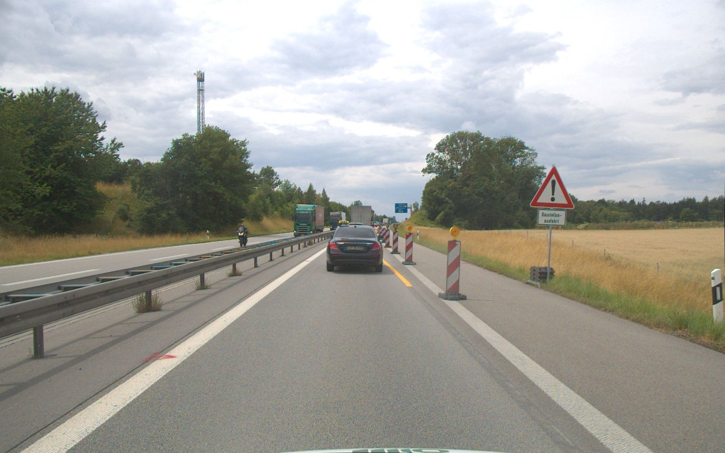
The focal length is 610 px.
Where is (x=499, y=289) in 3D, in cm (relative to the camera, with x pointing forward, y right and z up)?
(1483, 318, -154)

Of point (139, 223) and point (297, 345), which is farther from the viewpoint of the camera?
point (139, 223)

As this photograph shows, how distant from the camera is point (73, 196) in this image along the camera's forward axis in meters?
63.7

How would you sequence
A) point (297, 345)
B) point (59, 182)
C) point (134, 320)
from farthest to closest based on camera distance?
point (59, 182), point (134, 320), point (297, 345)

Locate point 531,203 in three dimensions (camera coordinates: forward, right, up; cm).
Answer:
(1569, 419, 47)

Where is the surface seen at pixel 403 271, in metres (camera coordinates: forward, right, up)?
(20.23, 1.17, -1.53)

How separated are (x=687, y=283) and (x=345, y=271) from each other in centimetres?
1700

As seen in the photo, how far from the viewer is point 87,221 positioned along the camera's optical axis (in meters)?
64.1

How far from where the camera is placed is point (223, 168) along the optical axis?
77964mm

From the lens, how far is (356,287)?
1487 cm

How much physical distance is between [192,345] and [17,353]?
2.49 metres

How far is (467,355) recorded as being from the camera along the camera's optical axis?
7.24m

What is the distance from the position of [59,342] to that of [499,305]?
301 inches

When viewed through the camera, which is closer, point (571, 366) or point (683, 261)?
point (571, 366)

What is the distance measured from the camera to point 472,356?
7.21m

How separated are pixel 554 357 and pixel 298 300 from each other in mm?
6275

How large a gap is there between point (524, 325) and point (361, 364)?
3959mm

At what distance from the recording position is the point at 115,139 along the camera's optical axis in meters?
67.3

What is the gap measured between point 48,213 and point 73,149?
6.60 meters

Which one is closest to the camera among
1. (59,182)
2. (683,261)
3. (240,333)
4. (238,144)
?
(240,333)

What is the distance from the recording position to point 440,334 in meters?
8.53

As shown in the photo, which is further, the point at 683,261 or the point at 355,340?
the point at 683,261

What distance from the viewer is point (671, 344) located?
8.03 metres
